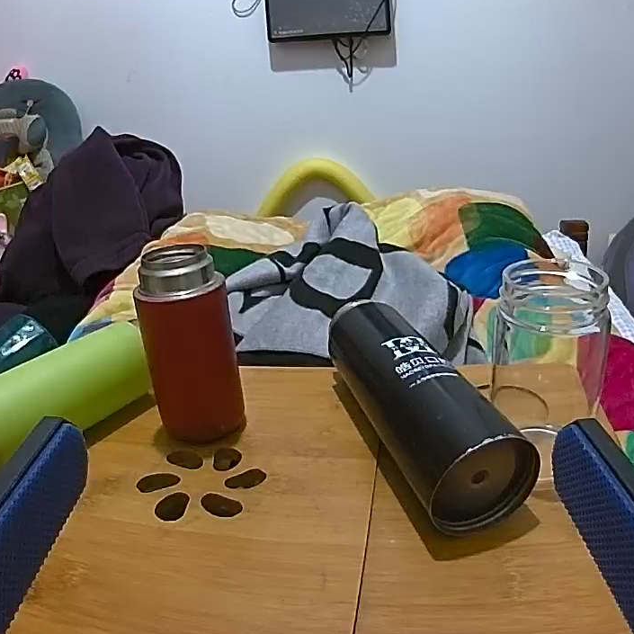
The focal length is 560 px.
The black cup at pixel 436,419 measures 2.4 in across.
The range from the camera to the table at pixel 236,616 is 8.8 in.
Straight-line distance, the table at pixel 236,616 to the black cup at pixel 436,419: 5.6 in.
